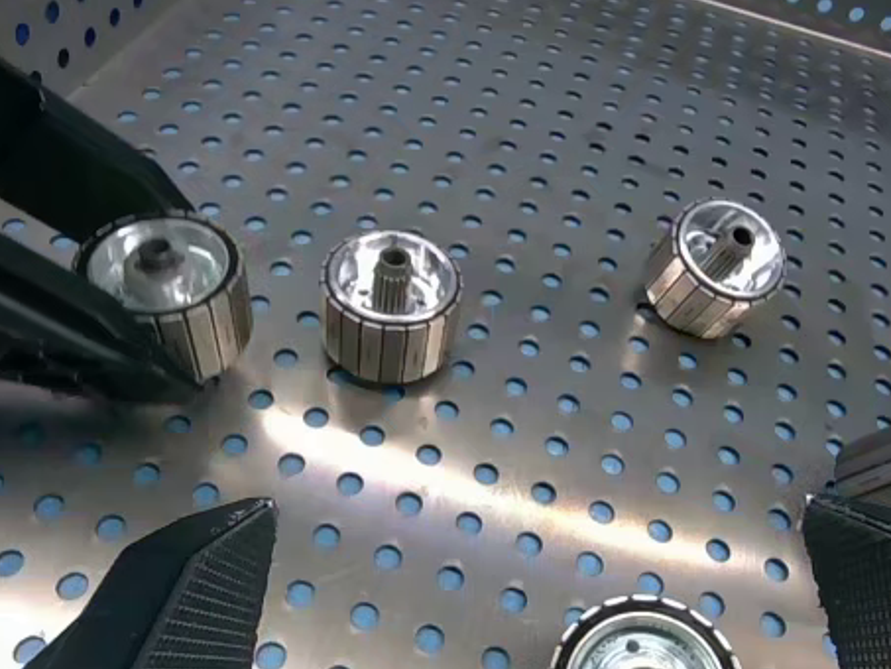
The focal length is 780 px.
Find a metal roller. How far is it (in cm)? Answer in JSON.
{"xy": [392, 286], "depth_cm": 20.4}
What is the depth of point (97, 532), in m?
0.183
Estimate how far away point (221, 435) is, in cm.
20.3
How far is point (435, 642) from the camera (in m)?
0.182
